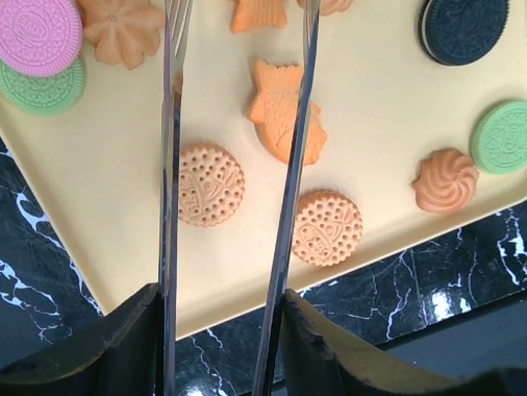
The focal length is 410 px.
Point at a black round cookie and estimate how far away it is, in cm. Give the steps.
Pixel: (461, 23)
Edge pixels: (419, 28), (503, 28)
Span in the image = 503 - 419 = 84 px
Physical span ~ 4.6 cm
Depth = focal length * physical span / span in the image = 410 * 4.6 / 84 = 22.5 cm
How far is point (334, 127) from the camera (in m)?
0.24
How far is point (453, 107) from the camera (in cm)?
24.6
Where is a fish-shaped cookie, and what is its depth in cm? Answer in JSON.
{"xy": [272, 112], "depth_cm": 22.2}
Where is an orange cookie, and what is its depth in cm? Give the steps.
Pixel: (327, 223)
Edge pixels: (323, 265), (333, 192)
Span in the image = sqrt((333 - 323)**2 + (265 - 192)**2) = 74 px
Physical span ~ 4.7 cm
Depth = focal length * physical span / span in the image = 410 * 4.7 / 74 = 26.0 cm
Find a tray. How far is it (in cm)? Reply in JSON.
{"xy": [395, 106], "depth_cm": 24.1}
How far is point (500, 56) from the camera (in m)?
0.24
